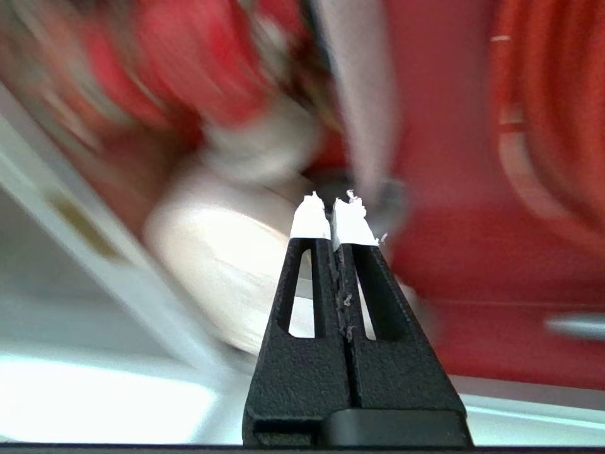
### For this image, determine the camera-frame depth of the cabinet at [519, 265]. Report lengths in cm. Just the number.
50.3

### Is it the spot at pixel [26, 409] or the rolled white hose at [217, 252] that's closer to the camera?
rolled white hose at [217, 252]

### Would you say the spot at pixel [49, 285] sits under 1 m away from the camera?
yes

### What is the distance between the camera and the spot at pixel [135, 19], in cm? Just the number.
28.1

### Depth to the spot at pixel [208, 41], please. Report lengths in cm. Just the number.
27.0

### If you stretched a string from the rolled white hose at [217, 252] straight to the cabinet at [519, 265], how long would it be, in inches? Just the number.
14.3

